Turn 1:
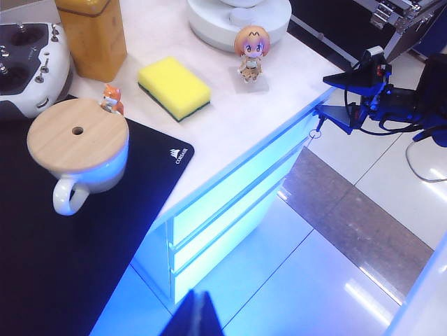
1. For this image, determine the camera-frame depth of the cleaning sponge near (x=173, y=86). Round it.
The depth is 19 in.
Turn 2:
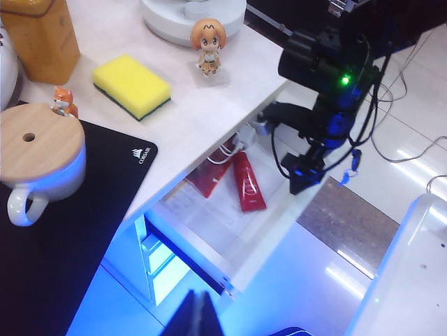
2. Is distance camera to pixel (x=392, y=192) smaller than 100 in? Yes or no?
Yes
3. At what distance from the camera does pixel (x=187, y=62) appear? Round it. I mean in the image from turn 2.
Maybe 22 in.
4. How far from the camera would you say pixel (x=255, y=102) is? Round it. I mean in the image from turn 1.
21 in or so.
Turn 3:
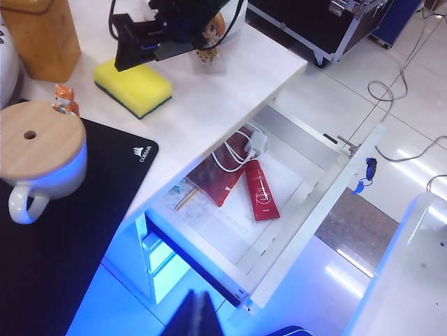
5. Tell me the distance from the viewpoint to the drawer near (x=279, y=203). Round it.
Estimated at 24 in.
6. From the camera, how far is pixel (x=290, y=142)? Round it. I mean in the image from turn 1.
The depth is 25 in.
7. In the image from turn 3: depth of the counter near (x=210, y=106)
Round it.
It's 20 in away.
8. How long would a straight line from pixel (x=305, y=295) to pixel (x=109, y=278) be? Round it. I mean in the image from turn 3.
Approximately 27 in.
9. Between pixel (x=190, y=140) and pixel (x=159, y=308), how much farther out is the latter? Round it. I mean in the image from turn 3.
Looks like 22 in.
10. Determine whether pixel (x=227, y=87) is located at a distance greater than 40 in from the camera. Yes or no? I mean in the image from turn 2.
No
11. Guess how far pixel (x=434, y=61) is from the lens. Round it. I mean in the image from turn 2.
About 83 in.
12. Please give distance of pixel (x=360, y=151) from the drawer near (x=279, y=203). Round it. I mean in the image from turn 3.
Close to 7 in.
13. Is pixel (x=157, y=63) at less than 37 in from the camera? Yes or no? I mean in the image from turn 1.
Yes
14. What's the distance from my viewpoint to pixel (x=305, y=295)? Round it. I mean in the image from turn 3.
I'd say 44 in.
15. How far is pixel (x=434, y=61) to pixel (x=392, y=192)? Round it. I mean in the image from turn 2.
It comes to 47 in.
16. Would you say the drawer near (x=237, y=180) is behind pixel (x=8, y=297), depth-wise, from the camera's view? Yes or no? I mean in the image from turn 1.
Yes
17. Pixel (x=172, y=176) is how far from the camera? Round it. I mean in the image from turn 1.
I'd estimate 17 in.
